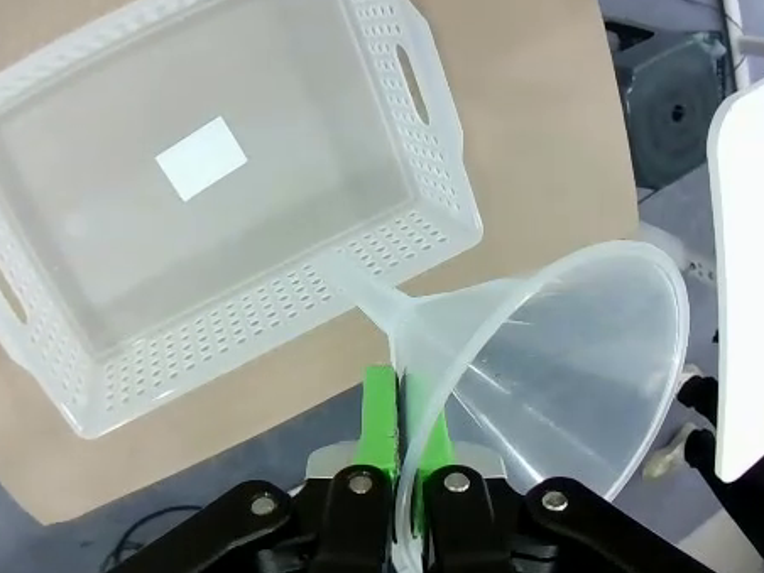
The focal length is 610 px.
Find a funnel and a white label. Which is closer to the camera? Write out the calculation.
Funnel: pixel (567, 359), depth ≈ 17.9 cm
White label: pixel (203, 159), depth ≈ 39.2 cm
Depths: 17.9 < 39.2
Closer to the camera: funnel
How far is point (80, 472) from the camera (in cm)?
42.6
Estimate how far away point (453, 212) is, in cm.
40.8
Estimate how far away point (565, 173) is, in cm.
49.4
